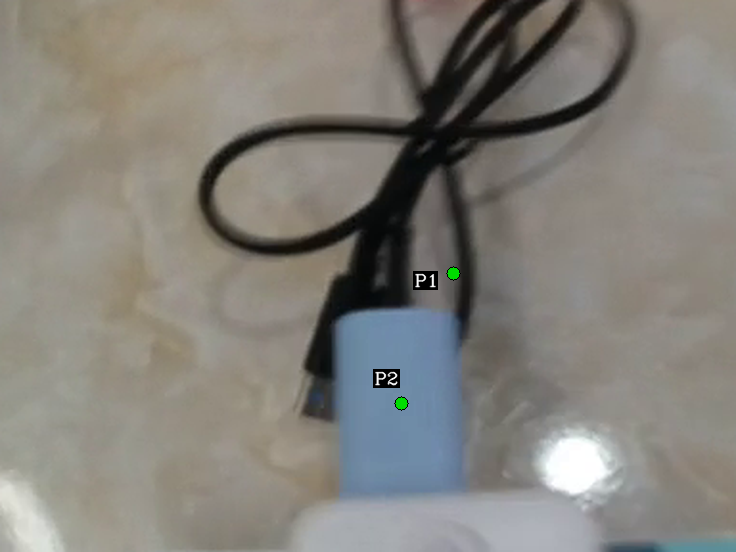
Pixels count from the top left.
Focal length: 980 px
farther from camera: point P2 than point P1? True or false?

false

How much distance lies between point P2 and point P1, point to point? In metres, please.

Straight line: 0.088 meters.

